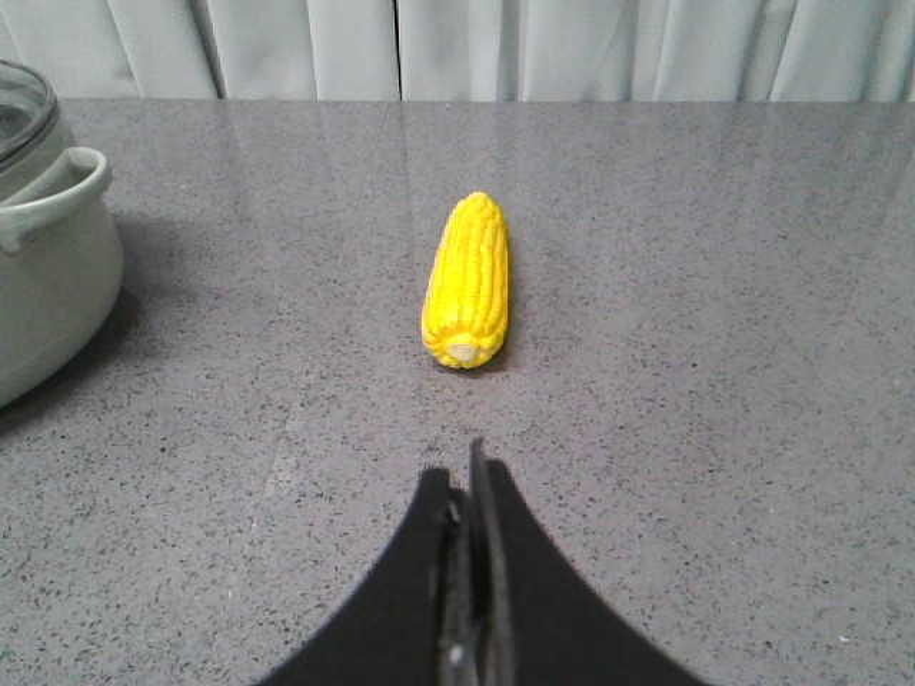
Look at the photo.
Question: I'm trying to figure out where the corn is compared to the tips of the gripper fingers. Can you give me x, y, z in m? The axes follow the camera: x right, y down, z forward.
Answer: 0.004, -0.041, 0.287

